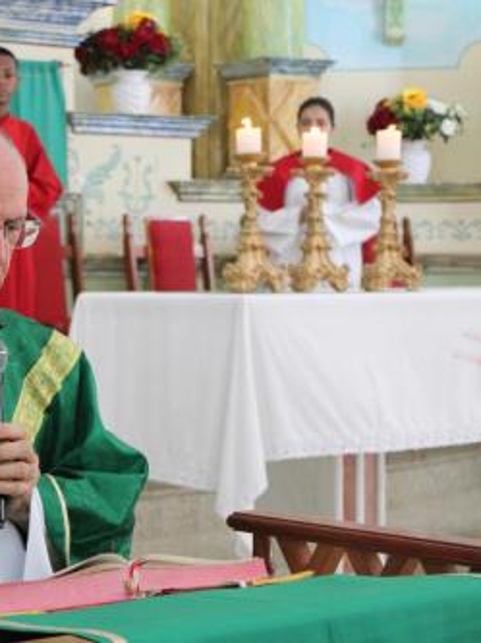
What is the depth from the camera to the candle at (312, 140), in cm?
792.7
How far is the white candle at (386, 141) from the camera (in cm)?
814.5
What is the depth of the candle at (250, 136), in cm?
799.6
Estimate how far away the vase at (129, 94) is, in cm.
1372.6
